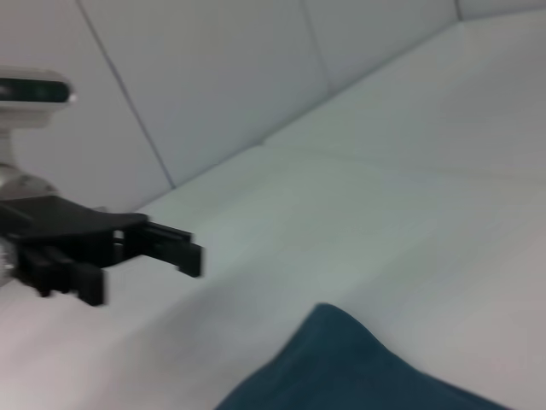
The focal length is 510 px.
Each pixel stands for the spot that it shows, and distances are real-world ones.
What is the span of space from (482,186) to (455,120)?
20.5cm

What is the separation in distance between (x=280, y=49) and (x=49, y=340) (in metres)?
0.640

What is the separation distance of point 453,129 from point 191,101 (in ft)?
1.471

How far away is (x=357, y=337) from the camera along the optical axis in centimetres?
37.5

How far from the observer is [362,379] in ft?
1.109

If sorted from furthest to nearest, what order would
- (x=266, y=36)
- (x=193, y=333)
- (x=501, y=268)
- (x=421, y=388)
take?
(x=266, y=36) > (x=193, y=333) > (x=501, y=268) > (x=421, y=388)

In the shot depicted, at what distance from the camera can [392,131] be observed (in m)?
0.758

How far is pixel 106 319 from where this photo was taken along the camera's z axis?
0.579 metres

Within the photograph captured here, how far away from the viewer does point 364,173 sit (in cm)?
66.4

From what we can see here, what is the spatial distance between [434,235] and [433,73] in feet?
1.742

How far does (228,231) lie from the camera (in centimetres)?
66.5

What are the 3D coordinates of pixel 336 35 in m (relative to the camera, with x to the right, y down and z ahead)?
(0.116, -0.338, 1.023)

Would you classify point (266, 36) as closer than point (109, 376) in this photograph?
No

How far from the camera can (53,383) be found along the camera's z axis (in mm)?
501

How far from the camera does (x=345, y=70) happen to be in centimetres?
105.1

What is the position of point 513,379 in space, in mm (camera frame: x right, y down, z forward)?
(144, 105, 319)

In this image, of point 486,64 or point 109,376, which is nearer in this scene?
point 109,376

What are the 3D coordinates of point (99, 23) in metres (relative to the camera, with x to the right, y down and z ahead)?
(-0.274, -0.283, 0.802)

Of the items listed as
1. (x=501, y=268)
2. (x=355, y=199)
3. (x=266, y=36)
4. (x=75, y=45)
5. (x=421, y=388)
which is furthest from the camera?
(x=266, y=36)

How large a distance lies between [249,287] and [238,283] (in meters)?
0.021

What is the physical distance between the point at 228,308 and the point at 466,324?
8.89 inches

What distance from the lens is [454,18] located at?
116.3cm

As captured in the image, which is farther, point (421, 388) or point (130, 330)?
point (130, 330)
